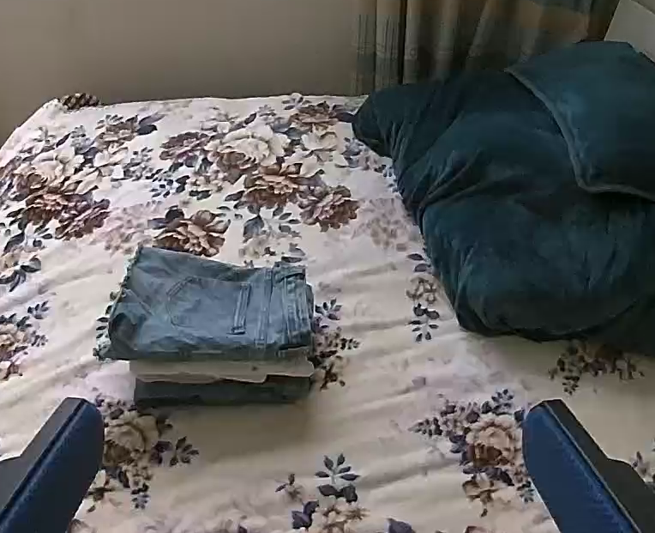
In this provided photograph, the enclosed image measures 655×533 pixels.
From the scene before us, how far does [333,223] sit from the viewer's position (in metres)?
1.147

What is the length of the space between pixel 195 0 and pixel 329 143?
72.2 centimetres

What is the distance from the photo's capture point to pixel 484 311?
0.902 m

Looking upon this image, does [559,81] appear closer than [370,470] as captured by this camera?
No

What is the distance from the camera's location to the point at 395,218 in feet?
3.832

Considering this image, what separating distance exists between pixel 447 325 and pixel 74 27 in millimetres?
1583

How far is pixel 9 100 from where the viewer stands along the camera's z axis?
68.45 inches

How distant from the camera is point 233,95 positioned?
70.09 inches

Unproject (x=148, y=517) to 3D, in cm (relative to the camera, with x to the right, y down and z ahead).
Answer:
(-25.8, 36.9, 68.0)

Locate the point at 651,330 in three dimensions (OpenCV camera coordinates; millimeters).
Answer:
(611, 125, 857)

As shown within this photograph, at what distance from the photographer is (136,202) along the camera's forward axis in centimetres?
119.3

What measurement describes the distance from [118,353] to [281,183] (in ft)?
2.080

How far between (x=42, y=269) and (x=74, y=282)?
0.328 feet

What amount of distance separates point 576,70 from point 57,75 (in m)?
1.726

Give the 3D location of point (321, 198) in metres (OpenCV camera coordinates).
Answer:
(-0.014, -0.155, 1.204)

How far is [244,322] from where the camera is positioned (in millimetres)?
802

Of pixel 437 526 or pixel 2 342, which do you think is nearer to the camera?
pixel 437 526

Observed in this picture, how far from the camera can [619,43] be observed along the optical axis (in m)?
1.237

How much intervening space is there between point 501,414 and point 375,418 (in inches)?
8.39

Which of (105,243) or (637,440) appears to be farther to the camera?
(105,243)

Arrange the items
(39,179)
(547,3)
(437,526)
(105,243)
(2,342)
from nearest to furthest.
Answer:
(437,526)
(2,342)
(105,243)
(39,179)
(547,3)

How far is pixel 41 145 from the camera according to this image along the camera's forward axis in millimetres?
1369

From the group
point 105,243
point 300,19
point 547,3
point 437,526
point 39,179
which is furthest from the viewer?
point 300,19
